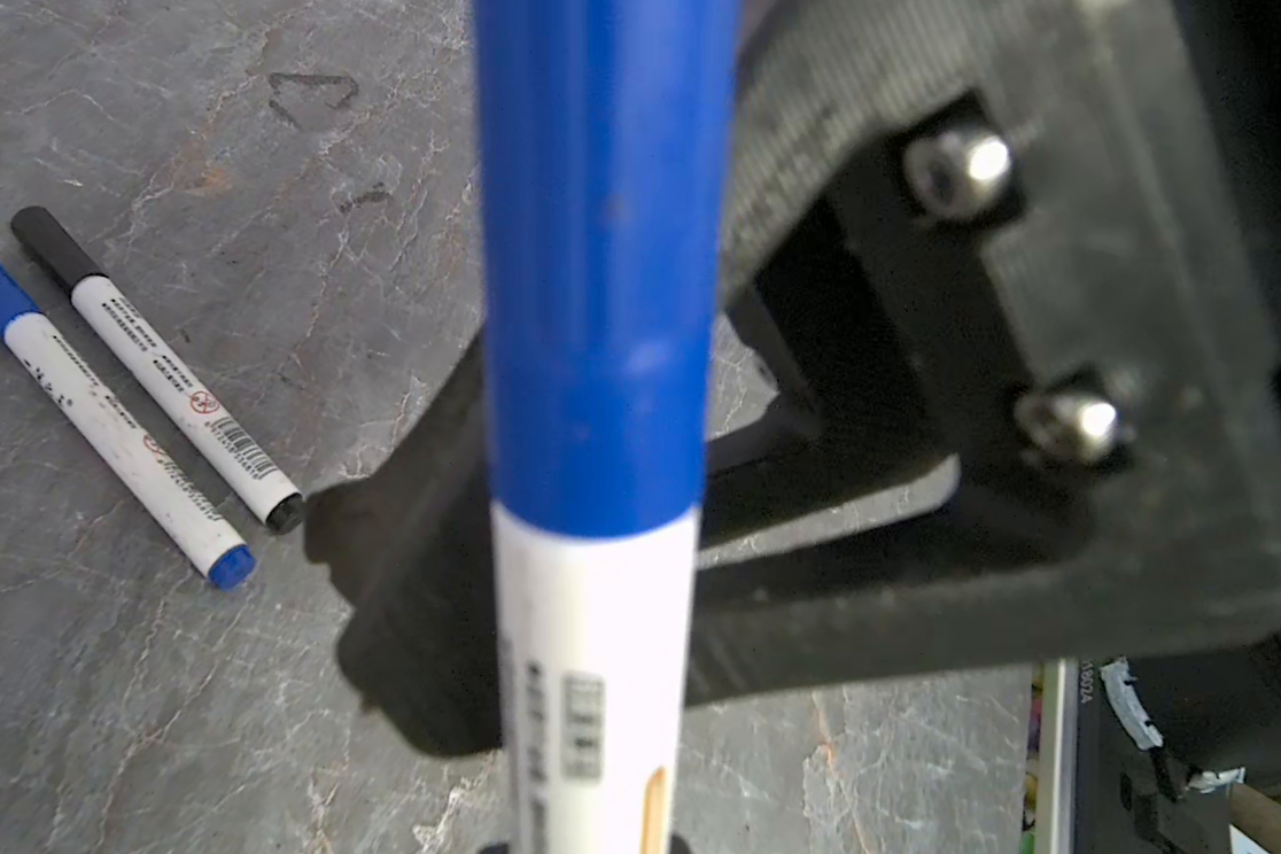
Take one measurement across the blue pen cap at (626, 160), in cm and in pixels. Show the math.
Real size ~ 1.3 cm
Opposite edges: (482, 160), (727, 160)
Size in pixels = 727 - 482 = 245 px
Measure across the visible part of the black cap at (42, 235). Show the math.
Real size ~ 3.2 cm
Opposite edges: (20, 210), (82, 280)
Size in pixels = sqrt((82 - 20)**2 + (280 - 210)**2) = 94 px
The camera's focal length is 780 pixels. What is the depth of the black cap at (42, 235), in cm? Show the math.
Distance = focal length * real size / size in pixels = 780 * 3.2 / 94 = 26.6 cm
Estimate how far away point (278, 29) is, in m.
0.374
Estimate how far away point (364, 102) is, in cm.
37.0
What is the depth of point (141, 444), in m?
0.234
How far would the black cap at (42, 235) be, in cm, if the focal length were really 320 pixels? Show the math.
Distance = focal length * real size / size in pixels = 320 * 3.2 / 94 = 10.9 cm
